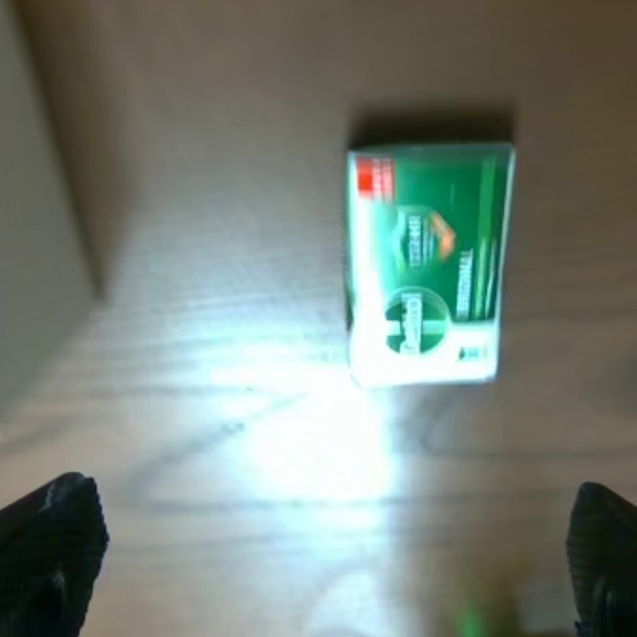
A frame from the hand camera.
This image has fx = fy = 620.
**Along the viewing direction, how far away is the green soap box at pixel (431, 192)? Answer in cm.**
20.4 cm, roughly.

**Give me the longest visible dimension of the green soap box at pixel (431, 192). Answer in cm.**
It's about 8.6 cm long.

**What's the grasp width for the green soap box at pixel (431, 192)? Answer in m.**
That'd be about 0.053 m.

